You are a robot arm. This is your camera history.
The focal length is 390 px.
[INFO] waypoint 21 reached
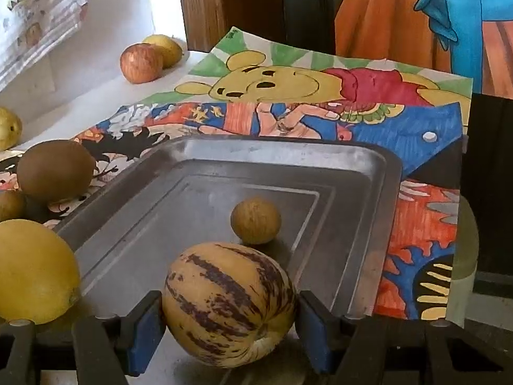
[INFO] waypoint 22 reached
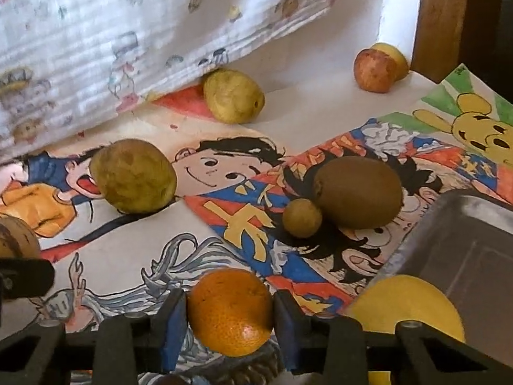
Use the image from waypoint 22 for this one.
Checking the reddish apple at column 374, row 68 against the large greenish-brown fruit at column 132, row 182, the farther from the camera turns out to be the reddish apple.
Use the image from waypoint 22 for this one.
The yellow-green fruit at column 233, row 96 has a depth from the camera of 38.0 cm.
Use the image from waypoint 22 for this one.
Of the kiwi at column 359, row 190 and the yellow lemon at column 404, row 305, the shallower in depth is the yellow lemon.
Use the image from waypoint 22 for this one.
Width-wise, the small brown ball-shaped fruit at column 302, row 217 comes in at 2.7 cm.
